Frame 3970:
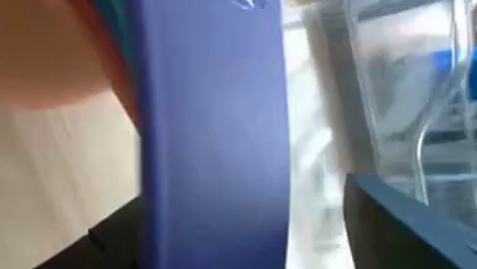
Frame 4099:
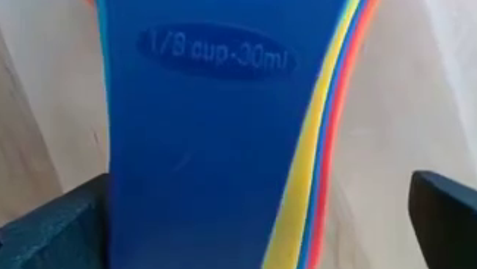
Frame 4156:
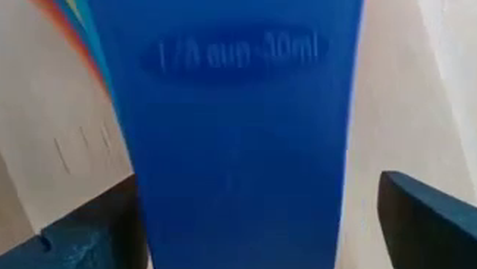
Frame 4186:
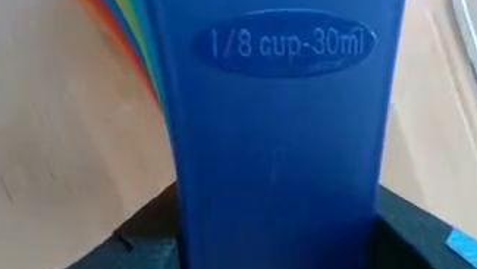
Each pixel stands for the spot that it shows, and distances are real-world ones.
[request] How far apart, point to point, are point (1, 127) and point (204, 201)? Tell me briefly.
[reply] Roughly 85 mm in a straight line.
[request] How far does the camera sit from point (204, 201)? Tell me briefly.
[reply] Depth: 73 mm.
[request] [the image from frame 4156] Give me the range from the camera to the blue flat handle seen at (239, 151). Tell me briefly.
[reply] Looks like 75 mm.
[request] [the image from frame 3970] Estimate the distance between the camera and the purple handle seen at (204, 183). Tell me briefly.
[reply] The purple handle seen at (204, 183) sits about 62 mm away.
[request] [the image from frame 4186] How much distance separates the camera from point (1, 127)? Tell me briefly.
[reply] 131 mm, roughly.
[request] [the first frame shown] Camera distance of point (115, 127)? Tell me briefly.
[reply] Point (115, 127) sits about 162 mm away.
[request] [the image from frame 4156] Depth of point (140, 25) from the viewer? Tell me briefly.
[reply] Close to 64 mm.
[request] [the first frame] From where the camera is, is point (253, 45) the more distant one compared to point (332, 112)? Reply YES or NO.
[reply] NO
